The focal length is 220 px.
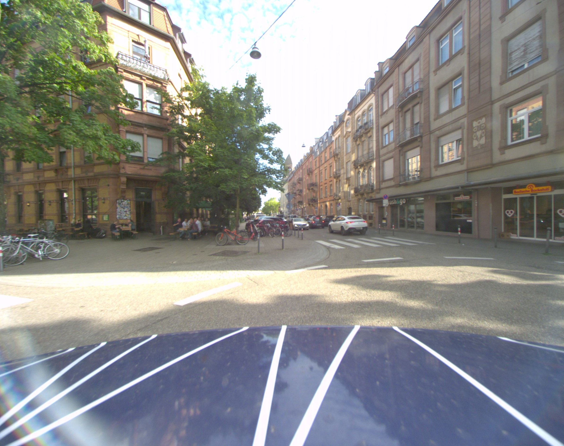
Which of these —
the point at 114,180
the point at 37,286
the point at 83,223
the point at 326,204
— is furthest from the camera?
the point at 326,204

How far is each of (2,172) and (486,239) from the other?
85.1ft

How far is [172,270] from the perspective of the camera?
23.2ft

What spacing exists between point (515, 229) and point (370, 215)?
44.6 ft

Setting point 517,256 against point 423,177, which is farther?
point 423,177

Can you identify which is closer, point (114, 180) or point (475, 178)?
point (475, 178)

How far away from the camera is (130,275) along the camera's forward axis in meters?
6.68

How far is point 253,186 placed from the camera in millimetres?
10340

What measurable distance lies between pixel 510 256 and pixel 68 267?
1639cm

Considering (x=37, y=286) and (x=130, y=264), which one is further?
(x=130, y=264)

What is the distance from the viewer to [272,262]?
809 cm

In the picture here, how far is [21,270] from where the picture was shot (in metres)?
7.54

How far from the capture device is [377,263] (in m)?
7.58

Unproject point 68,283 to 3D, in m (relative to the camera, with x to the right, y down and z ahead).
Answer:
(-5.79, 1.65, 6.01)

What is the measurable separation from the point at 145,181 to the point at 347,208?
25.5 meters

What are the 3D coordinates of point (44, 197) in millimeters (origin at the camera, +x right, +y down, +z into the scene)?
(-18750, -2034, 17349)

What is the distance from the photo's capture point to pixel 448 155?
14.8m

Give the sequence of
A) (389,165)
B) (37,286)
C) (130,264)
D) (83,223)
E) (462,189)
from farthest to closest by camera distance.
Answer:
(389,165)
(83,223)
(462,189)
(130,264)
(37,286)

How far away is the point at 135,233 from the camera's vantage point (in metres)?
15.3

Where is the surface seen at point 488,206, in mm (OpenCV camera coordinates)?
(11731, -968, 12039)

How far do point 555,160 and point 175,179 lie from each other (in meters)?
20.8

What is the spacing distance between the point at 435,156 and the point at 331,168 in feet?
77.5

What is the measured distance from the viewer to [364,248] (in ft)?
35.9
